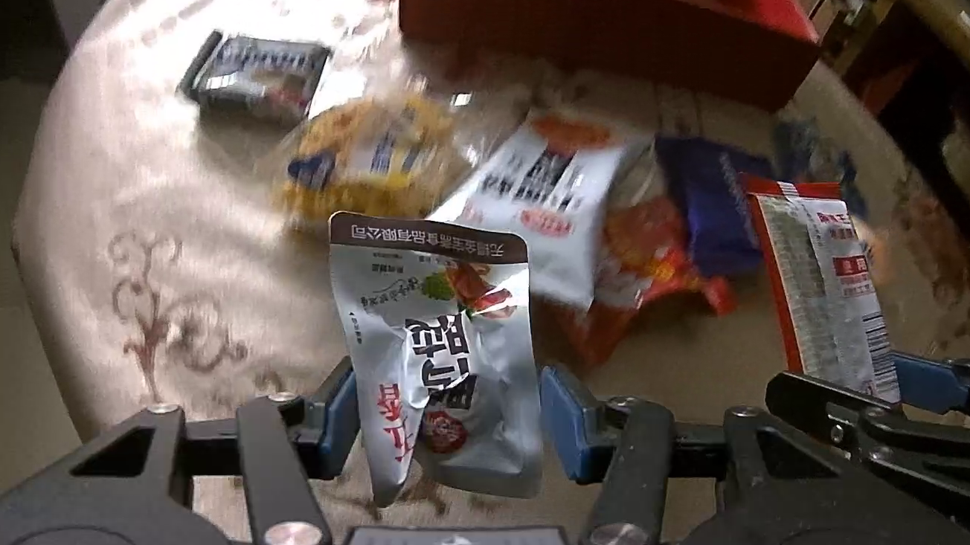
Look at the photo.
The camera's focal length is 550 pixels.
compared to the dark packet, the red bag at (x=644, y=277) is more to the right in this shot.
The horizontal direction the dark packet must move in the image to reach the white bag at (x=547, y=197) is right.
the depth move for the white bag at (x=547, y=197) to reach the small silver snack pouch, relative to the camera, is closer
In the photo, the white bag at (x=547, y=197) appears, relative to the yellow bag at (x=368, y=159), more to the right.
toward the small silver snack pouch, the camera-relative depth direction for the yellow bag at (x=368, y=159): closer
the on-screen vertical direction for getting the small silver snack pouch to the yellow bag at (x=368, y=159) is up
